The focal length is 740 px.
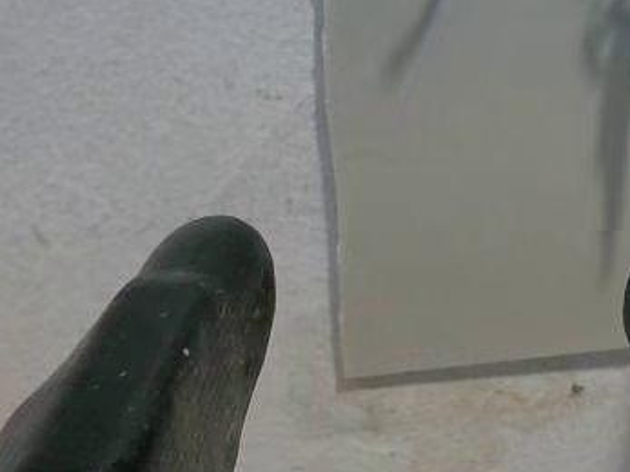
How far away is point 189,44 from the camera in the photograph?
0.24 m

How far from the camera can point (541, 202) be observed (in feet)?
0.85

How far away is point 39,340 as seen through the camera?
0.28 m

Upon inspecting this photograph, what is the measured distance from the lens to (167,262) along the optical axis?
88 millimetres

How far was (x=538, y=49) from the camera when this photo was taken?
0.24m

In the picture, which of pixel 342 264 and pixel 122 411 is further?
pixel 342 264

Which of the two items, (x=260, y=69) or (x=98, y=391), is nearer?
(x=98, y=391)

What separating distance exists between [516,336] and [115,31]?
0.597 feet

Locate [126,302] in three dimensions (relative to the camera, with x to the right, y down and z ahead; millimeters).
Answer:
(-19, 7, 78)

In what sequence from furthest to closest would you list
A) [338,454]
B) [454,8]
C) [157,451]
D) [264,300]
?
[338,454]
[454,8]
[264,300]
[157,451]

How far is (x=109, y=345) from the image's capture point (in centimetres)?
7.1

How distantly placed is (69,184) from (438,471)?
18.5 cm

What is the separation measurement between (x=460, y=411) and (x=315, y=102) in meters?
0.14

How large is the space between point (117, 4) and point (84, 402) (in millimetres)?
200

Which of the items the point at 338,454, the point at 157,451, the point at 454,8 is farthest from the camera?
the point at 338,454

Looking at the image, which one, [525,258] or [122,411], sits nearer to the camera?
[122,411]

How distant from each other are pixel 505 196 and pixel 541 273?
35 mm

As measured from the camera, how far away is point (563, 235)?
264 mm

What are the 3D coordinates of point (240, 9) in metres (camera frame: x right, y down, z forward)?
(-0.024, -0.073, 0.240)

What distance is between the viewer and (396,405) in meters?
0.30

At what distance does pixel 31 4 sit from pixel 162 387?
0.682 feet

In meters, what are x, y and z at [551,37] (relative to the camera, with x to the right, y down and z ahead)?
(0.079, -0.066, 0.237)

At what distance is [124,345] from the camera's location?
0.07m
